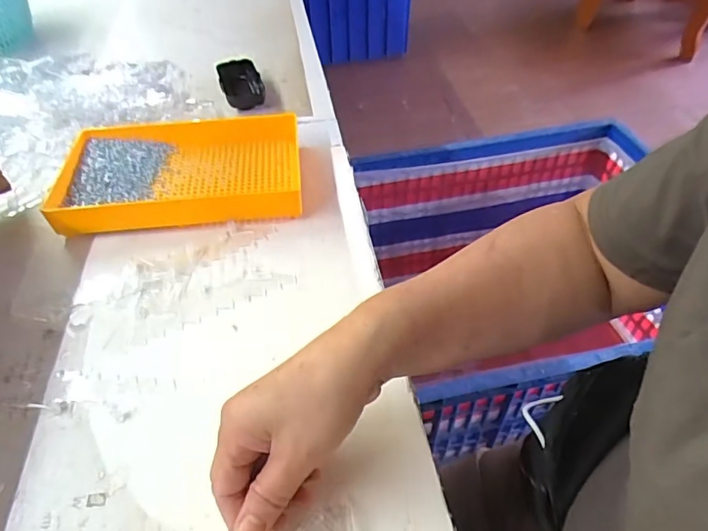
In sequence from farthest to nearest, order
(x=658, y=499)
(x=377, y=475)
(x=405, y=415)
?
1. (x=405, y=415)
2. (x=377, y=475)
3. (x=658, y=499)

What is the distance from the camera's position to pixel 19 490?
1.056 feet

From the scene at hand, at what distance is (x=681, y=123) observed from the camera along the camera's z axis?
2.313 meters

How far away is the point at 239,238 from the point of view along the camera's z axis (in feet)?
1.586

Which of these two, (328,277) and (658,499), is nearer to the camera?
(658,499)

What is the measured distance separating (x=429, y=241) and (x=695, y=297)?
1.118m

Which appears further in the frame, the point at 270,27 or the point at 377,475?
the point at 270,27

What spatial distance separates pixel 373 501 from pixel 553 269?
0.186m

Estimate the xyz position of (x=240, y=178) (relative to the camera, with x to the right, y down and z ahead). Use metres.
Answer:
(-0.121, -0.092, 0.537)

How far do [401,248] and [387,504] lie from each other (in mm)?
1033

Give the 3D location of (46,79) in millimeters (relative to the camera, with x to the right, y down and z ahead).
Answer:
(-380, -230, 621)

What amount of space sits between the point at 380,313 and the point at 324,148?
0.351 meters

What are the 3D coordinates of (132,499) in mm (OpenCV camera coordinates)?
(-141, 149, 318)

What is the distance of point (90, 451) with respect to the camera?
34.0cm

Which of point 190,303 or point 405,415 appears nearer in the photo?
point 405,415

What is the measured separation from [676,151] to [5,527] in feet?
1.489

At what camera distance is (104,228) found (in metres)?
0.477

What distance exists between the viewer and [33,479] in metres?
0.326

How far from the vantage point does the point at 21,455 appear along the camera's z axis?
13.29 inches

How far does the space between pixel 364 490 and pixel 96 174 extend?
41.4cm

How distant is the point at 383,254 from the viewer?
1.324 m

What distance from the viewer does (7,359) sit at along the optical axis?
0.392 metres

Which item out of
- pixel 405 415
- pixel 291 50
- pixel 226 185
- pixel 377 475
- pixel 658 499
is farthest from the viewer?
pixel 291 50
